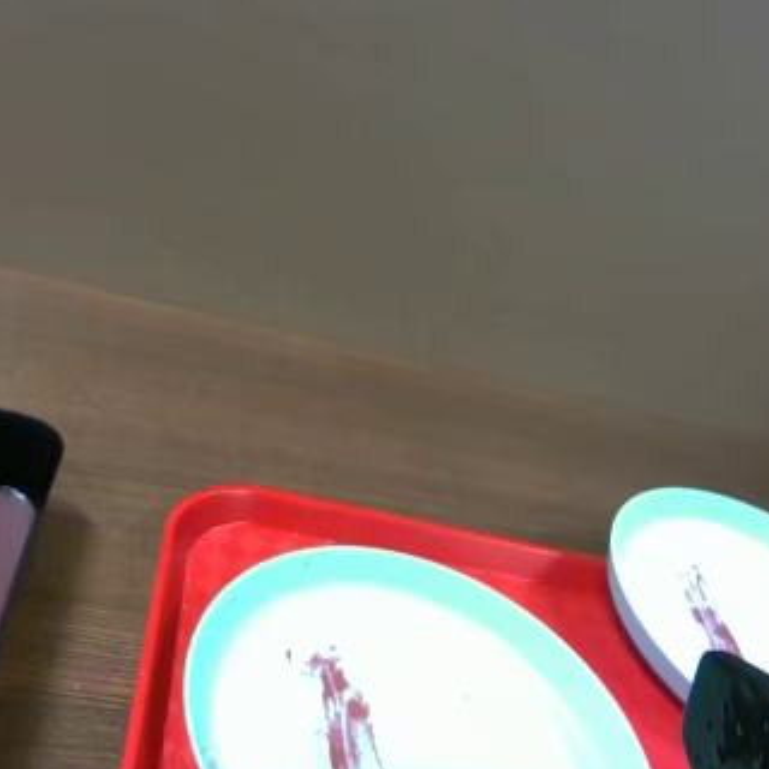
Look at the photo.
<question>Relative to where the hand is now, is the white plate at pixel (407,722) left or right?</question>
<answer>right</answer>
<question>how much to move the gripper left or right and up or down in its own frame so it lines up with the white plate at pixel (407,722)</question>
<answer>4.4 centimeters right and 17.6 centimeters down</answer>
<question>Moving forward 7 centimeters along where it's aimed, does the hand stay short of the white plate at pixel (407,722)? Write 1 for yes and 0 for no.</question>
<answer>1</answer>
